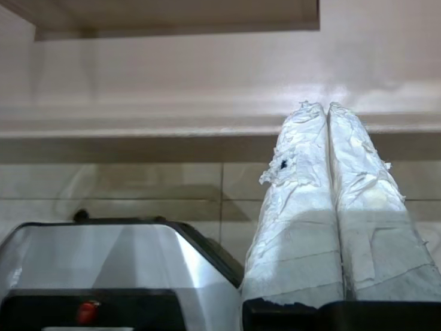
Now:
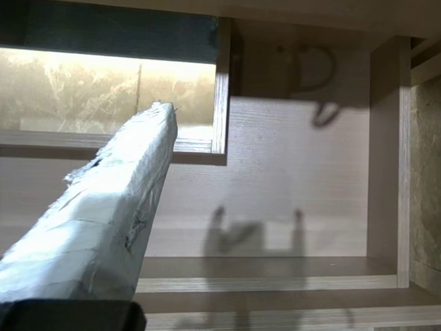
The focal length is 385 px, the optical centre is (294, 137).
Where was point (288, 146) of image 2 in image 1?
[389, 6]
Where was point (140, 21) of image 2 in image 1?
out of view
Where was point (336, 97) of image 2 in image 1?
out of view
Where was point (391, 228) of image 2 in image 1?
out of view
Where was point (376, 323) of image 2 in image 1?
out of view
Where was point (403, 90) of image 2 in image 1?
out of view
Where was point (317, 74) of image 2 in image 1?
out of view
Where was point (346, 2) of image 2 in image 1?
out of view
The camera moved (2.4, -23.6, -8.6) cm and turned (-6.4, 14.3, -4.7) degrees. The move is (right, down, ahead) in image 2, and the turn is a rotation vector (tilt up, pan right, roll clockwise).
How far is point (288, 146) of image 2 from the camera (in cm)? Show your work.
Same point in image 1: (389, 6)
Lens distortion: small
Corrected for the turn = (389, 6) rotated by (6.4, -14.3, 4.7) degrees = (305, -34)
Shift in y = -34 − 146 = -180 px
Pixels from centre = -34 − 137 = -171 px
Depth = (focal length × move down − pixels from centre × move ahead) ÷ shift = (385 × (-23.6) − (-171) × (-8.6)) ÷ (-180) = (-9086 − 1470.6) ÷ (-180) = -10556.6 ÷ (-180) = 58.6 cm
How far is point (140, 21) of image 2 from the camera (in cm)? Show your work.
Same point in image 1: out of view, so can't triangulate
Estimated depth ≈ 55.7 cm
